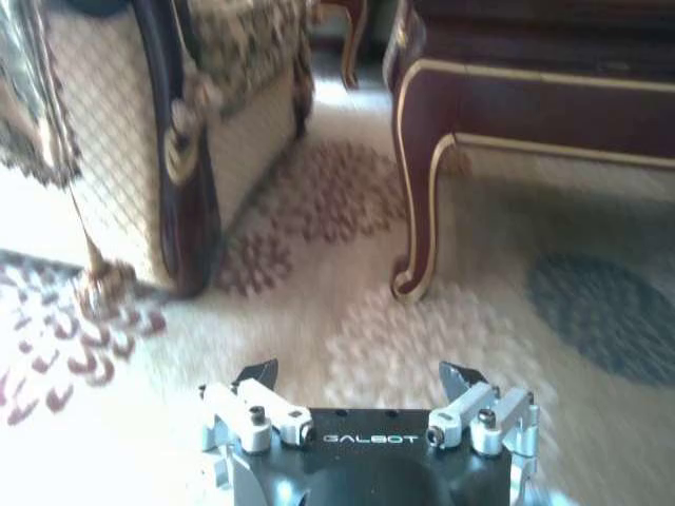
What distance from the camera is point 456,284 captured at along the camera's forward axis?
856 mm

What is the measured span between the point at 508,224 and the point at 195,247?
872 millimetres

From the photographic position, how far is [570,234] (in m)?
1.001

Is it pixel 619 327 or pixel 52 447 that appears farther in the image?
pixel 619 327

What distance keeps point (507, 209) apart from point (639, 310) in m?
0.387

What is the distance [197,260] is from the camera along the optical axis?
0.775 meters

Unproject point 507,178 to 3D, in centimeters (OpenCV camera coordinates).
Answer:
(59.9, -20.6, 122.2)

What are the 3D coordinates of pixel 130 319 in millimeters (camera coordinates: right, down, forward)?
(-447, 103, 725)

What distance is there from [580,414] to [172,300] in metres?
0.851

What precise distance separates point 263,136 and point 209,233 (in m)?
0.358

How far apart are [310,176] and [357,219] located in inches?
9.54

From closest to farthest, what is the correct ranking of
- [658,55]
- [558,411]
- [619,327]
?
1. [658,55]
2. [558,411]
3. [619,327]

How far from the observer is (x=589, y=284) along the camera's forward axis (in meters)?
0.867

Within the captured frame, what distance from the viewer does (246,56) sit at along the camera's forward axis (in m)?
0.804

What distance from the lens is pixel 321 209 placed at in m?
1.056

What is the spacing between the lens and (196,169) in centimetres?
70.5

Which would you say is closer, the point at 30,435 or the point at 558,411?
the point at 30,435

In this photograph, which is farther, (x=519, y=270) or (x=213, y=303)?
(x=519, y=270)

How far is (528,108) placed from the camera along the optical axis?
60.5cm

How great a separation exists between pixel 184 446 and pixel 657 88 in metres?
0.887

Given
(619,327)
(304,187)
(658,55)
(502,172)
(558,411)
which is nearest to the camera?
(658,55)

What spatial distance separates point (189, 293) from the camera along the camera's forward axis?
0.781 m

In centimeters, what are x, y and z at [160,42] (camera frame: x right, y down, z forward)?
(-30.1, -26.7, 57.2)
